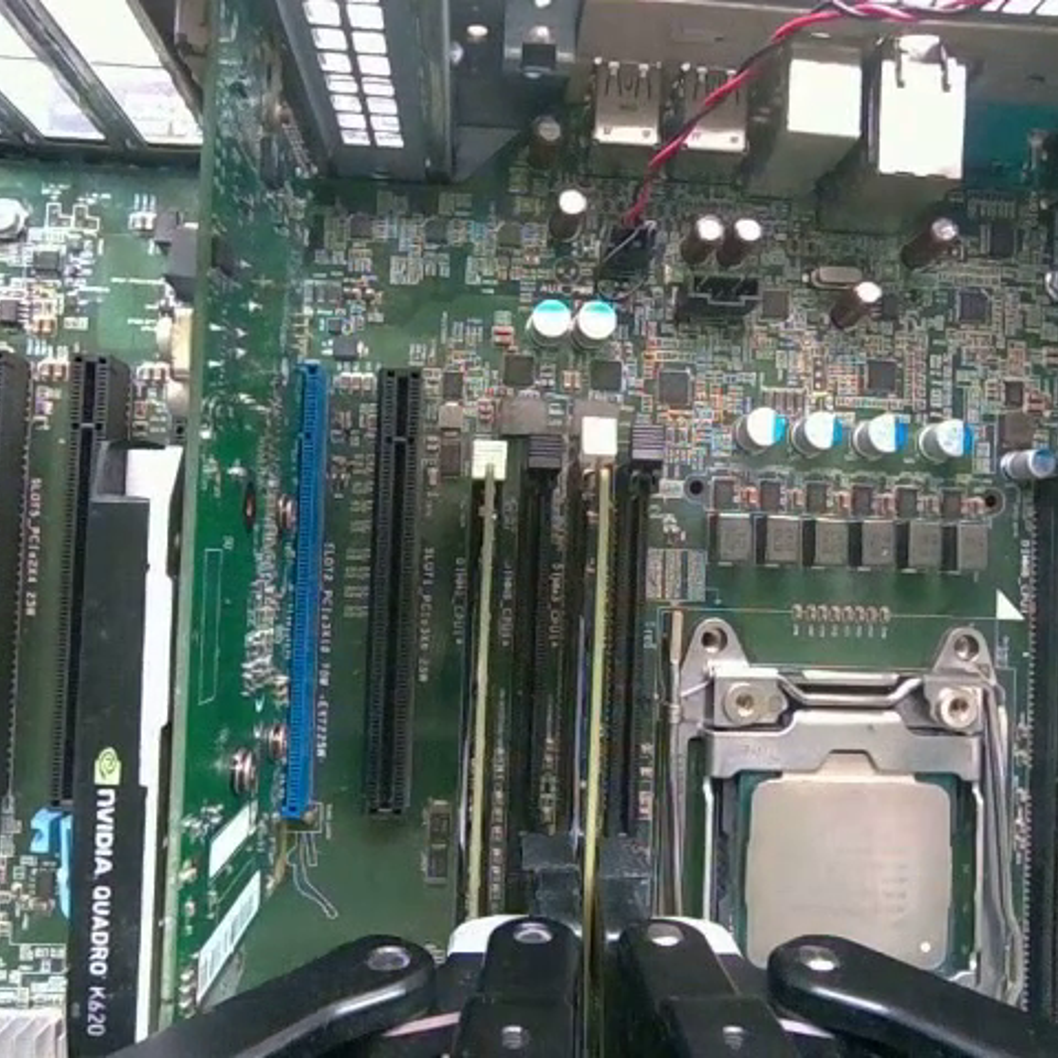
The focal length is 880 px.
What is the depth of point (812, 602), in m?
0.189
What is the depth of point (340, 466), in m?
0.184
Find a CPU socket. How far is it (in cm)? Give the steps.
Location: (843, 783)
Opposite edges: (667, 799), (1008, 814)
Size in the image = sqrt((1008 - 667)**2 + (814 - 799)**2) = 341 px
Actual size ~ 7.5 cm
Distance from the camera = focal length * actual size / size in the image = 880 * 7.5 / 341 = 19.4 cm
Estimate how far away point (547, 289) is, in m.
0.188
